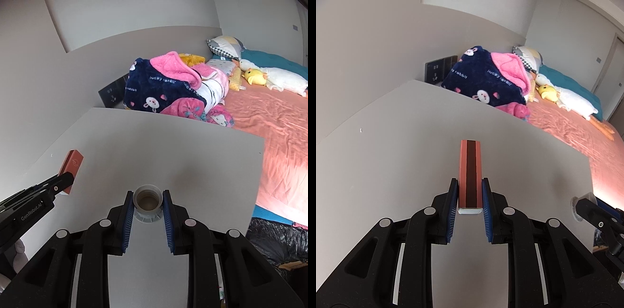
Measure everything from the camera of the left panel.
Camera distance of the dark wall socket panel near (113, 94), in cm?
49.9 cm
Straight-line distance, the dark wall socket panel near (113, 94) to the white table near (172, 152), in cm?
39.4 cm
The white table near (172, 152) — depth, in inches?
9.0 in
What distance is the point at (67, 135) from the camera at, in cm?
37.1 cm
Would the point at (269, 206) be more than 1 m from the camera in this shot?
nope
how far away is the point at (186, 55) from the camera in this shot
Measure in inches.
25.8 in
